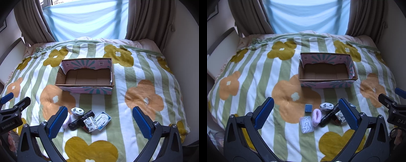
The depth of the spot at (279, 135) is 10.6 in.
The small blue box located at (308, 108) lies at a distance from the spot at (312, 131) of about 4.5 in.
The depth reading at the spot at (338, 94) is 15.4 in.
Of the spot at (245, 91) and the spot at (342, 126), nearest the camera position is the spot at (342, 126).
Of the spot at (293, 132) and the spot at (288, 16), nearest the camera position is the spot at (293, 132).
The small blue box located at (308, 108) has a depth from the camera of 13.4 in.
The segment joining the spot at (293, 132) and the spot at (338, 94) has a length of 12.0 in.
